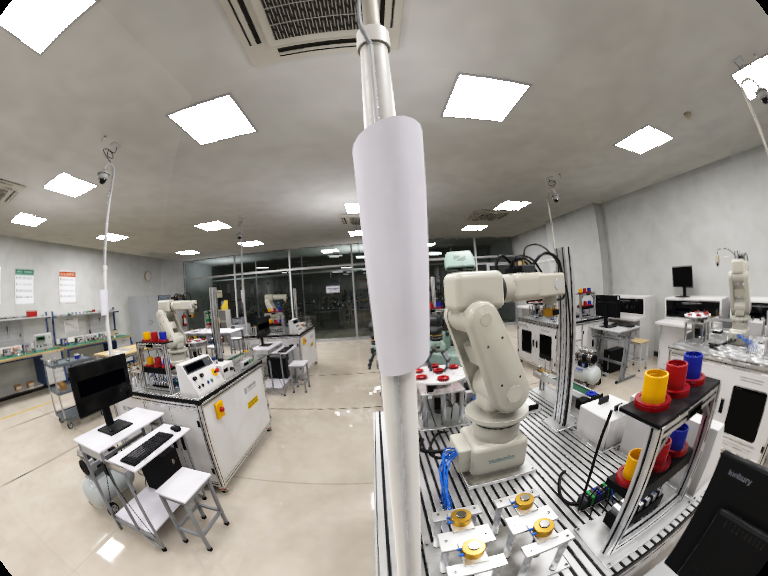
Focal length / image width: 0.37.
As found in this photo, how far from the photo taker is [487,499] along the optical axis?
2.233ft

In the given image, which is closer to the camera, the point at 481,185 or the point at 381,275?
the point at 381,275

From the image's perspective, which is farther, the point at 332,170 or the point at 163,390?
the point at 332,170

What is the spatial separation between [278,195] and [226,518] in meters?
3.898

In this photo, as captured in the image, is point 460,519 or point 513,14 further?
point 513,14

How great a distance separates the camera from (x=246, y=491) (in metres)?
1.666

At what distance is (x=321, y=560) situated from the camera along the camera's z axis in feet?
3.502

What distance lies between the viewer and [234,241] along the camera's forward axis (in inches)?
256.05

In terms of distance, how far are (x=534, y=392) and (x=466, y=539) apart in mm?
1270

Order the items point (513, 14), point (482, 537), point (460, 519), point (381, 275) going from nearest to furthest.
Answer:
point (381, 275), point (482, 537), point (460, 519), point (513, 14)

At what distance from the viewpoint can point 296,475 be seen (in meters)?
1.973

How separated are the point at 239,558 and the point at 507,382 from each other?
1.813m

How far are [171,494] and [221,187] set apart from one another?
3.412 meters

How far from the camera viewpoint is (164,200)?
3054 millimetres

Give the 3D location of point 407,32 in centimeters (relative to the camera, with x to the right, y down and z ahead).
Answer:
(13.5, -147.3, 116.4)

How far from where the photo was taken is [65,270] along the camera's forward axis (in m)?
3.371

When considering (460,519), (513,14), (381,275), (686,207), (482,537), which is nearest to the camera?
(381,275)

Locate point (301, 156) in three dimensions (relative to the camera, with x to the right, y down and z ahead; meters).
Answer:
(-0.878, -1.400, 2.714)

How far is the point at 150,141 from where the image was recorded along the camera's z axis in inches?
66.63

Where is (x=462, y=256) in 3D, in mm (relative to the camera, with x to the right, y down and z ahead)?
(555, -223, 1945)

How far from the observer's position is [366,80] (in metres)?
0.276

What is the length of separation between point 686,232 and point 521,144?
10.775ft

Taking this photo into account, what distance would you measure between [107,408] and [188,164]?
245.1 cm
